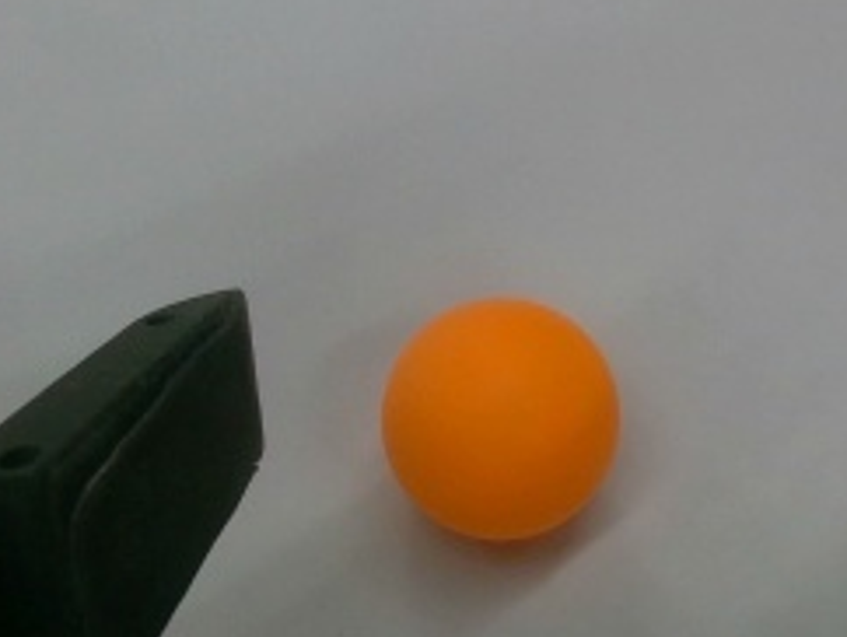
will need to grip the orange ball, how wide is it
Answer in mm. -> 37mm
